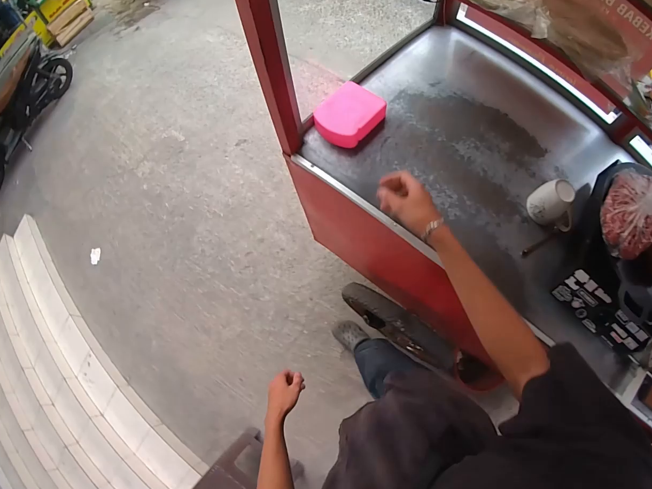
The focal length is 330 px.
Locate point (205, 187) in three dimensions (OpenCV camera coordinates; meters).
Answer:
(-0.718, -0.330, 1.837)

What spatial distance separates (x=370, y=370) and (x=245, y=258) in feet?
3.366

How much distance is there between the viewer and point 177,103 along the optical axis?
2071 millimetres

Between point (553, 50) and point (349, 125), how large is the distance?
1.579ft

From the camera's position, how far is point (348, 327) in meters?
1.449

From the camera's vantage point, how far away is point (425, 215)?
50.7cm

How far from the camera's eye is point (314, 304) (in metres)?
1.574

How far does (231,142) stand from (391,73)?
4.599ft

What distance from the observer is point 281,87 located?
0.518 metres

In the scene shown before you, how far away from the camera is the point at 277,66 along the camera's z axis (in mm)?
469

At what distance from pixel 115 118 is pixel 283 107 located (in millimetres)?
2331

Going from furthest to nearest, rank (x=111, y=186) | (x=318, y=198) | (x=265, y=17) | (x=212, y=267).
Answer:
(x=111, y=186), (x=212, y=267), (x=318, y=198), (x=265, y=17)

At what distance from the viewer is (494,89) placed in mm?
737

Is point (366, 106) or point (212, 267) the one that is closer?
point (366, 106)

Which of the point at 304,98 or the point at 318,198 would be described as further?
the point at 304,98

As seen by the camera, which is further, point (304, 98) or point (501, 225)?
point (304, 98)

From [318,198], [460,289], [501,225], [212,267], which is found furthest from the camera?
[212,267]

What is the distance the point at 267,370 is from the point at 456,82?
143.9cm

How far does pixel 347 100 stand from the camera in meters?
0.677

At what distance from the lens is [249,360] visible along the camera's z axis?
1.524 metres

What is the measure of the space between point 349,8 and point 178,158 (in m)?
2.004

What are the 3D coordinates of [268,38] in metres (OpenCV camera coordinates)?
(-0.093, -0.296, 0.406)

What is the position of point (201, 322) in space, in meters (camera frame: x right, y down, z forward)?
(-0.662, 0.403, 1.612)
